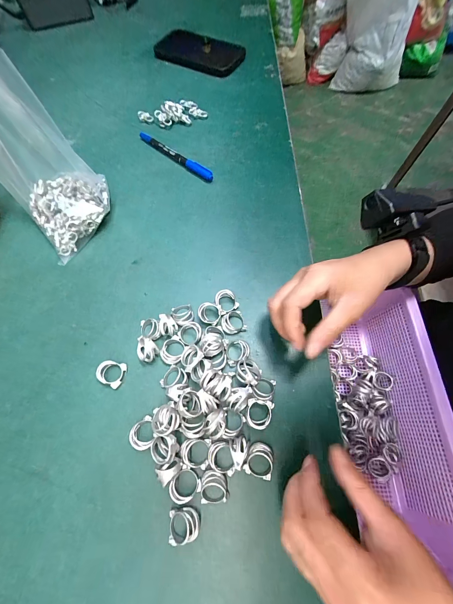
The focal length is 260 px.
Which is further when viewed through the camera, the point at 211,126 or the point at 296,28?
the point at 296,28

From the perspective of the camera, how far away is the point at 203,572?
0.653ft

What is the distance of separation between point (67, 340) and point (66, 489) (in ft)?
0.437

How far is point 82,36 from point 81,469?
732 mm

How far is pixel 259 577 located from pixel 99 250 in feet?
1.132

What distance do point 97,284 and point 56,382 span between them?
10.9 centimetres

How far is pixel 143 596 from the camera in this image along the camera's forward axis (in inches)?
7.66

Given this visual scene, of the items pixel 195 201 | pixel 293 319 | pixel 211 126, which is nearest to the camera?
pixel 293 319

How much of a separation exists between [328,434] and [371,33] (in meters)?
2.326

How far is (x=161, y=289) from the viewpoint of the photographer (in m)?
0.294

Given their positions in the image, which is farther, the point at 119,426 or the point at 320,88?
the point at 320,88

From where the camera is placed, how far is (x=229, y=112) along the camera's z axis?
415 mm

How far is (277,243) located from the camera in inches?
12.41

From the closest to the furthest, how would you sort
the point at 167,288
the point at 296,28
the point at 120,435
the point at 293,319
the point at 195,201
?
the point at 293,319 < the point at 120,435 < the point at 167,288 < the point at 195,201 < the point at 296,28

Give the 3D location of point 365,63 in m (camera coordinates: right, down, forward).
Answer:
(0.867, -1.489, 1.621)

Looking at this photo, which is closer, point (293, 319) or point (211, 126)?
point (293, 319)

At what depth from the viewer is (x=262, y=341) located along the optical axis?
26.8 cm

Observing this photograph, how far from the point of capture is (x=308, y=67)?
71.77 inches

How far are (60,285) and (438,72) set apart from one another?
2700mm

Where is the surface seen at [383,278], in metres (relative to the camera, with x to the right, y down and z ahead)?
(0.133, -0.020, 0.219)

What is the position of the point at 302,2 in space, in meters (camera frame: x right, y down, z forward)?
(0.509, -2.006, 1.740)

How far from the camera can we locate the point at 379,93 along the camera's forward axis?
1.690 meters

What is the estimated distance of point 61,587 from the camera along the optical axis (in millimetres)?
197
